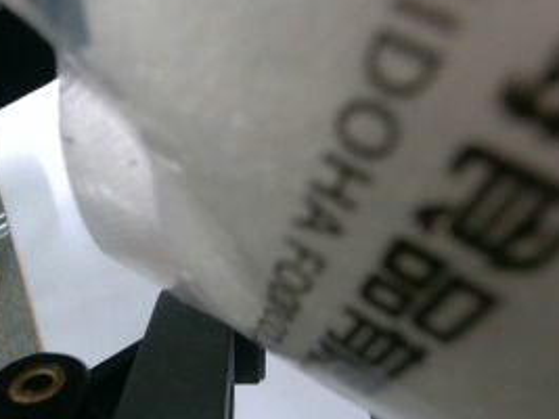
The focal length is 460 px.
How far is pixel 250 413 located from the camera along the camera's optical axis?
0.20 metres

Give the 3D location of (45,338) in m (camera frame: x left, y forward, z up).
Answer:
(0.128, 0.239, -0.070)

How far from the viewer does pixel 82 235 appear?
0.27 metres

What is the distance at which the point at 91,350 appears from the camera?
0.761 feet

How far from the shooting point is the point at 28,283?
259mm

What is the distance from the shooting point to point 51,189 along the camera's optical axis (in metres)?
0.30

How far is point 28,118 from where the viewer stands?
341mm

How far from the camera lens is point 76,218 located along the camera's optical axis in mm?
280

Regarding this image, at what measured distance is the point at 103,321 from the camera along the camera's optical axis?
0.24 meters

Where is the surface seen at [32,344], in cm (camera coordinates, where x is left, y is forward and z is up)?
(54.5, 96.6, -29.8)

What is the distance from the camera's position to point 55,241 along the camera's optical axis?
0.27 m

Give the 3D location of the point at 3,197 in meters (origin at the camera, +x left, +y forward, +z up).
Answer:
(0.192, 0.301, 0.008)
